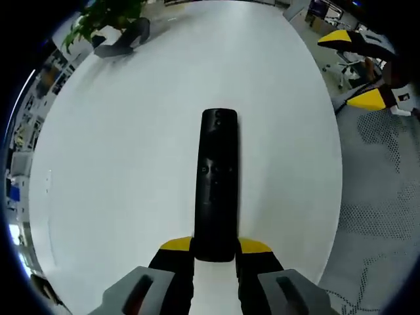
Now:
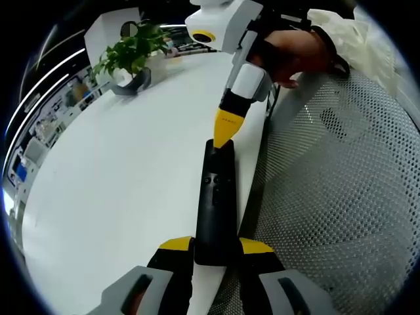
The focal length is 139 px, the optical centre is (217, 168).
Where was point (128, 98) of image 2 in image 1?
[119, 59]
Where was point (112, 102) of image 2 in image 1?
[97, 68]
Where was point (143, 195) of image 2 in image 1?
[247, 223]
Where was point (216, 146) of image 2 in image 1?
moved
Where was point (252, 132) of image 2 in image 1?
[331, 125]
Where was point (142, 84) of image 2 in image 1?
[138, 38]
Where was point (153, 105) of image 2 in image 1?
[176, 64]
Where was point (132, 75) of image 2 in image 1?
[122, 30]
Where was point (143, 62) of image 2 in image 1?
[137, 12]
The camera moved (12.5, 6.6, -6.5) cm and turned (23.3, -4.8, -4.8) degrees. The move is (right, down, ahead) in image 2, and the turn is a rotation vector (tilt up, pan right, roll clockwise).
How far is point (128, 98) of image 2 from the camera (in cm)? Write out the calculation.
Match in image 1: (119, 59)
Lens distortion: too large to triangulate
Depth by eye ≈ 39.8 cm
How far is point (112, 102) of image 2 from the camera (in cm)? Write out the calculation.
Match in image 1: (97, 68)
Lens distortion: too large to triangulate
Depth by eye ≈ 43.0 cm
